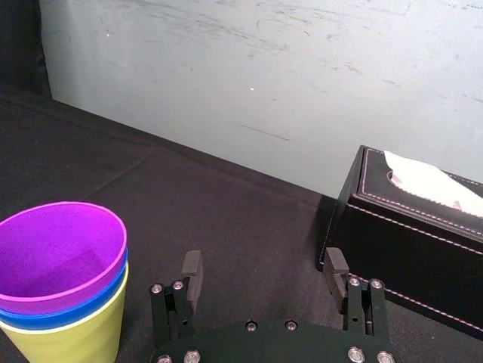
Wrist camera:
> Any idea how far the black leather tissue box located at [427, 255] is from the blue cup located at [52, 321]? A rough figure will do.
27 centimeters.
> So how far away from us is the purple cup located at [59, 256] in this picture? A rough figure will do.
18 centimeters.
